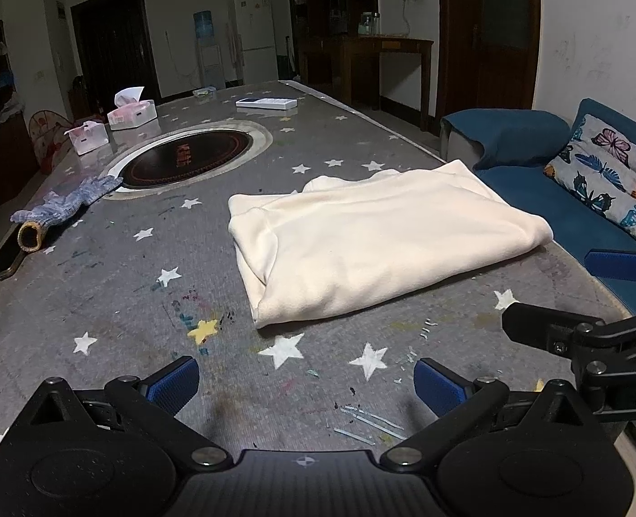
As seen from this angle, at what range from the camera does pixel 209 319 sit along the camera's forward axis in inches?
9.09

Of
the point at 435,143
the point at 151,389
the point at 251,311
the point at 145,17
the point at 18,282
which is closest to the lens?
the point at 151,389

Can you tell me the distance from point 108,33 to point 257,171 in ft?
16.10

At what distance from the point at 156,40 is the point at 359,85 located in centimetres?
294.1

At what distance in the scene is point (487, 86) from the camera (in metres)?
1.92

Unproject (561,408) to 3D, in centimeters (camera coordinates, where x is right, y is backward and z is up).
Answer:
(7.2, -7.1, -4.2)

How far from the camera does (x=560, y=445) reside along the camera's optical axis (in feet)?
0.16

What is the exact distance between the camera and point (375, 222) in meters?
0.28

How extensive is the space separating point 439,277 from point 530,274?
9.9cm

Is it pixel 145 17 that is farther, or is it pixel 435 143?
pixel 145 17

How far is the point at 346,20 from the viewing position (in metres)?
3.34

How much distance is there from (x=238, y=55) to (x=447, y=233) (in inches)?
184.09

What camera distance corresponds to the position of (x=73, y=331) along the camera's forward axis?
0.22m

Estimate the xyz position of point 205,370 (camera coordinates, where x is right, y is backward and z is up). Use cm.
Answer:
(-7.2, -19.7, -7.1)

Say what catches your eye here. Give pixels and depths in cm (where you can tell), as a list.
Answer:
- blue glove [66, 200]: 39.4 cm
- phone [3, 264]
- round black cooktop [186, 160]: 49.8 cm
- cream garment [377, 241]: 25.2 cm
- grey star-patterned table [125, 304]: 24.4 cm
- remote [267, 103]: 68.1 cm

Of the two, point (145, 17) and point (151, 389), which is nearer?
point (151, 389)

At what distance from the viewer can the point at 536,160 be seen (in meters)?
1.15

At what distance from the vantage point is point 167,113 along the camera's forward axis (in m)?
0.80
